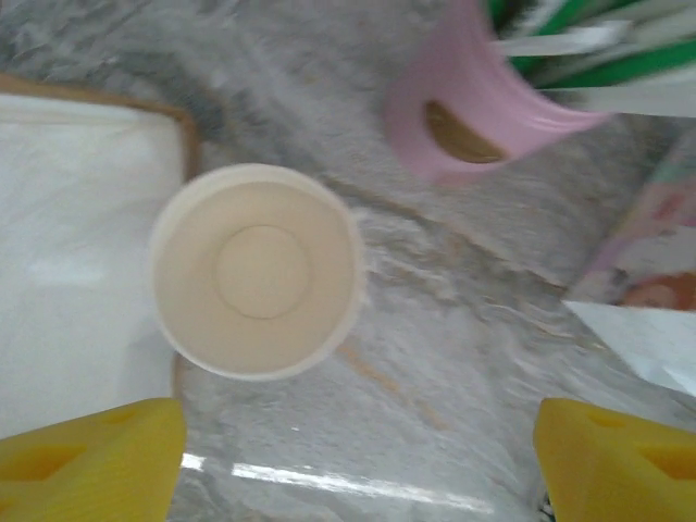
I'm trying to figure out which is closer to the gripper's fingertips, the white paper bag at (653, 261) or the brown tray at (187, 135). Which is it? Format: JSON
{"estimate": "brown tray"}

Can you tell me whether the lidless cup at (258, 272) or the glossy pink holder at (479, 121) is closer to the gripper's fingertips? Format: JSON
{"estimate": "glossy pink holder"}

